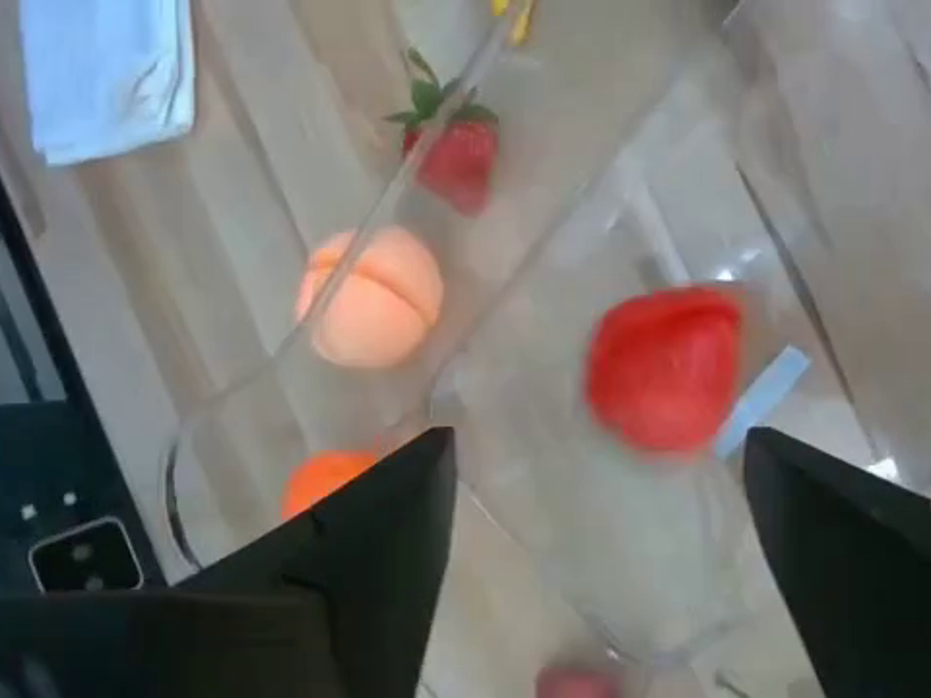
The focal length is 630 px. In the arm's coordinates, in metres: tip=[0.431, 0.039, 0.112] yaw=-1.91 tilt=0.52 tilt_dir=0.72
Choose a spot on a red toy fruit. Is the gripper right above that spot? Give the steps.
Red toy fruit: at (664, 369)
Spot straight below the gripper: (723, 382)
Offset right in the image ≈ -0.015 m
Offset up in the image ≈ 0.004 m
Image right, in the arm's axes = (cos(yaw), sin(yaw)) = (cos(-1.91), sin(-1.91)) = (-0.333, -0.943)
Image up, in the arm's axes = (-sin(yaw), cos(yaw)) = (0.943, -0.333)
Move = offset right * image right + offset up * image up = -0.015 * (-0.333, -0.943) + 0.004 * (0.943, -0.333) = (0.009, 0.013) m
New position = tip + move = (0.431, 0.039) + (0.009, 0.013) = (0.440, 0.052) m
Length of the move = sqrt(0.009^2 + 0.013^2) = 0.016 m
Lined up (within 0.02 m)? 0.016 < 0.02, so yes
